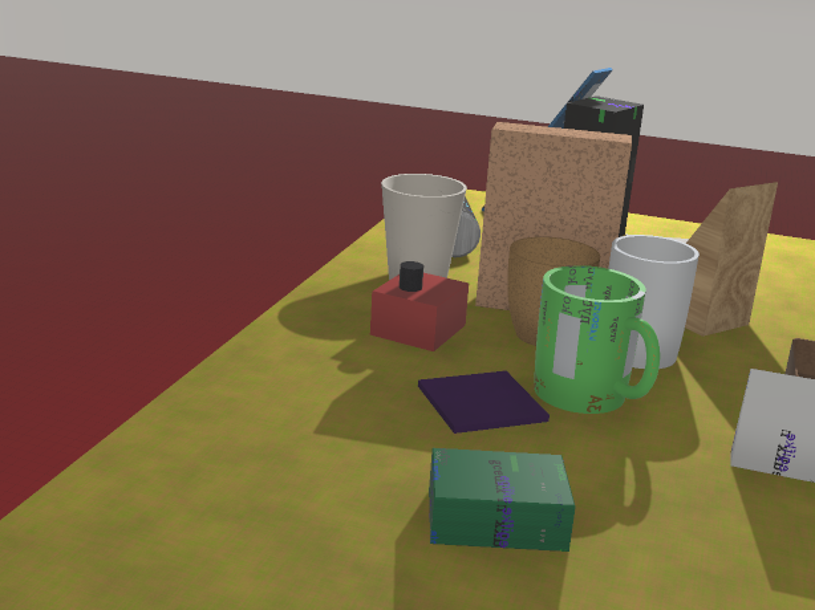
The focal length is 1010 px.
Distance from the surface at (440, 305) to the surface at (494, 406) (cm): 12.4
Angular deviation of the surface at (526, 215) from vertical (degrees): 0
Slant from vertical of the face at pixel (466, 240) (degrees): 1
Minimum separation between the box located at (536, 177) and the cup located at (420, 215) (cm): 2.7
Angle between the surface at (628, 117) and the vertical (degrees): 1
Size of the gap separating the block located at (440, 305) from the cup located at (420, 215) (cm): 5.0
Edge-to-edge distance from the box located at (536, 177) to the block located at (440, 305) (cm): 4.9
